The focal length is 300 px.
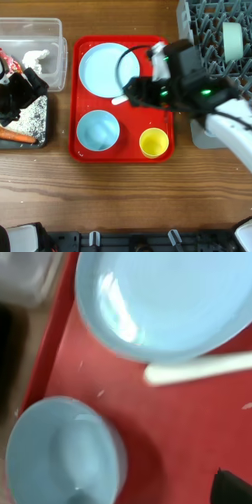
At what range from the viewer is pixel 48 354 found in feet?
1.027

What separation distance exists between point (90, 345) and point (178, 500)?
166mm

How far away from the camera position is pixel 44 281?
1.093 ft

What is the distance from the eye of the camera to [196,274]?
26.4 cm

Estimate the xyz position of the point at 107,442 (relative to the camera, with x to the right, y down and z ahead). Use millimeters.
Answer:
(-18, 60, 275)

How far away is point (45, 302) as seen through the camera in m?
0.336

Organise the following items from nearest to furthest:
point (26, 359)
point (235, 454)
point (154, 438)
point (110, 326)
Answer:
point (235, 454) → point (154, 438) → point (110, 326) → point (26, 359)

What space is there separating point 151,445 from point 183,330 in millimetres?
105

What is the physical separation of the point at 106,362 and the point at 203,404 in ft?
0.330

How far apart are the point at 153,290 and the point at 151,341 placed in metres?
0.049

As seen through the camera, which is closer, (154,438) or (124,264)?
(154,438)

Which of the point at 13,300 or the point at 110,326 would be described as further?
the point at 13,300

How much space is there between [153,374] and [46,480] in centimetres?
14.7

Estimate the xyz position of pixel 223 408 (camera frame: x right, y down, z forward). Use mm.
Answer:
(78, 24, 246)

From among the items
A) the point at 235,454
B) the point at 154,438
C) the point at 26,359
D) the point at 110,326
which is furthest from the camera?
the point at 26,359

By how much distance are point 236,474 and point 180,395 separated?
75 mm

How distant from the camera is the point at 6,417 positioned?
343 mm

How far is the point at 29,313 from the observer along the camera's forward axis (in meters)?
0.345

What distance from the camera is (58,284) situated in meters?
0.331

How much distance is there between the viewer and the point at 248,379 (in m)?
0.241

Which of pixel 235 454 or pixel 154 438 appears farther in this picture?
pixel 154 438

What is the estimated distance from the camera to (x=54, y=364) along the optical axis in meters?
0.318

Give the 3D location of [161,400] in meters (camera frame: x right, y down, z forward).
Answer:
(0.030, 0.020, 0.266)
